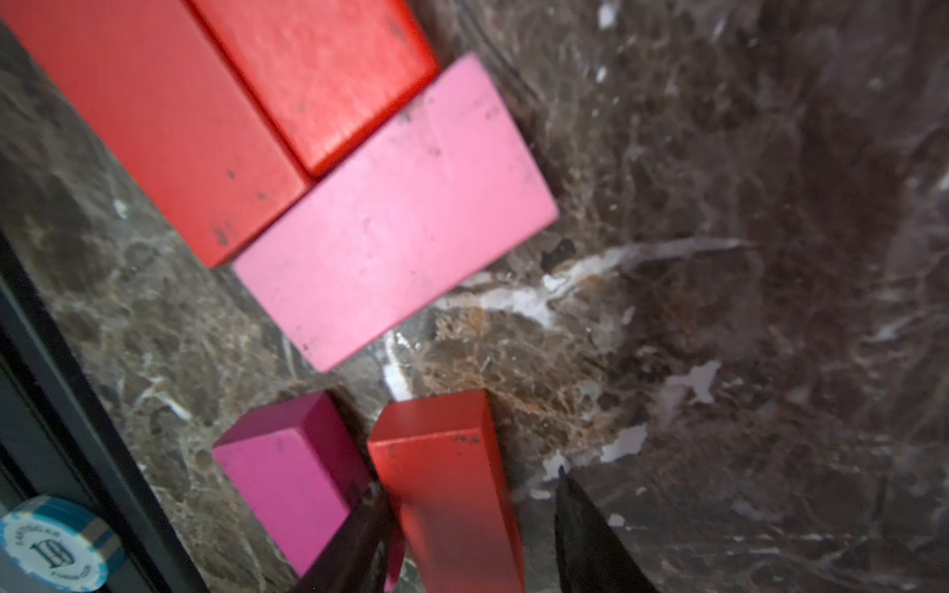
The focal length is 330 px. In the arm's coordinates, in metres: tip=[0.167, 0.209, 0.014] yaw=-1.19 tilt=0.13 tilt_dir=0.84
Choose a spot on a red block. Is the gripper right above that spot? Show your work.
Red block: pixel (446, 503)
Spot straight below the gripper: (472, 494)
Gap right in the picture ≈ -0.006 m
Gap up in the picture ≈ 0.006 m, after correcting for the viewing angle (in raw pixels, the point is below the landing spot)
Picture right, in the arm's axes = (cos(yaw), sin(yaw)) = (cos(-1.19), sin(-1.19)) = (0.372, -0.928)
Picture up, in the arm's axes = (-sin(yaw), cos(yaw)) = (0.928, 0.372)
Move = gap right × picture right + gap up × picture up = -0.006 × (0.372, -0.928) + 0.006 × (0.928, 0.372) = (0.003, 0.008) m
New position = tip + move = (0.167, 0.209) + (0.003, 0.008) = (0.170, 0.217) m
Distance to move = √(0.003² + 0.008²) = 0.009 m
Lined up (within 0.02 m)? 0.009 < 0.02, so yes
